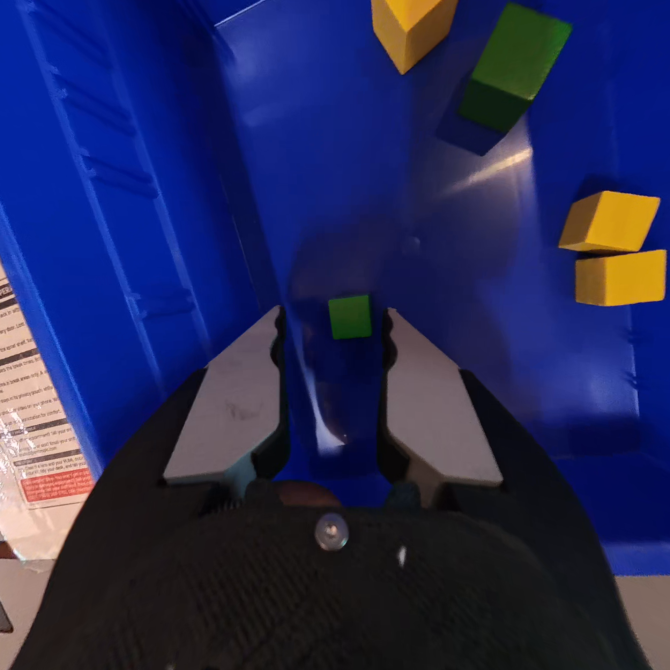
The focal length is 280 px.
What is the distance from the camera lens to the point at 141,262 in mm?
102

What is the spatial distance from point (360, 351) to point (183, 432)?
107mm

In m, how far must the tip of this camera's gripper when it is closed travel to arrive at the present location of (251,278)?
0.05

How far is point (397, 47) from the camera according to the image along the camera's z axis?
11.9cm

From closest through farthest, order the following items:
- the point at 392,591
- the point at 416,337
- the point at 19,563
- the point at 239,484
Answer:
the point at 392,591
the point at 239,484
the point at 416,337
the point at 19,563

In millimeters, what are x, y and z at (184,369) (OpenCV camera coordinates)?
(-59, 14, 111)

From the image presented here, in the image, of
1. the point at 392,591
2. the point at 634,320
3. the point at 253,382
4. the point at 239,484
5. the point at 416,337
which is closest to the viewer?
the point at 392,591

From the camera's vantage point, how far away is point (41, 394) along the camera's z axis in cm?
21.4

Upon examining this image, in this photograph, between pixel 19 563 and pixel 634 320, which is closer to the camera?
pixel 634 320

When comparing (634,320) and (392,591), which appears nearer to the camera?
(392,591)

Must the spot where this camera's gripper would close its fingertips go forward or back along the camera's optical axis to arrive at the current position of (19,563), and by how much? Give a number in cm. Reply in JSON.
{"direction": "forward", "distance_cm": 11.4}

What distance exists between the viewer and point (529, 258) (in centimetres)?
13.8

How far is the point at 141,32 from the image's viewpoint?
120 mm

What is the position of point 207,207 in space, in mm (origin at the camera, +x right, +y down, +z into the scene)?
(-64, -64, 141)

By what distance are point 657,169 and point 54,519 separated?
445mm

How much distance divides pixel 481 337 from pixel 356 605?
136mm

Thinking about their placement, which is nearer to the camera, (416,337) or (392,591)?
(392,591)

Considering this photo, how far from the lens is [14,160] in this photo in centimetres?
7.4

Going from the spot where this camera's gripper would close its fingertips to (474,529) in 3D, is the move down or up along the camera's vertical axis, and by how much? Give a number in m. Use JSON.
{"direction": "down", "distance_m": 0.049}

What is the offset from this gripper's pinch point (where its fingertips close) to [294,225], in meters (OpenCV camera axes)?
(-0.022, -0.046, 0.002)

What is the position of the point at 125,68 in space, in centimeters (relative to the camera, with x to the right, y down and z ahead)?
(-8.2, -10.4, 11.0)

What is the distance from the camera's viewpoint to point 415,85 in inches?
5.19

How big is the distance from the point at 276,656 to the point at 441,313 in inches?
5.55

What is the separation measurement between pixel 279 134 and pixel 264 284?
0.08 meters

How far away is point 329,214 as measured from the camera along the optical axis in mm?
150

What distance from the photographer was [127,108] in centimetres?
10.8

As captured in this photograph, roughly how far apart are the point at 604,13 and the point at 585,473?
0.20 meters
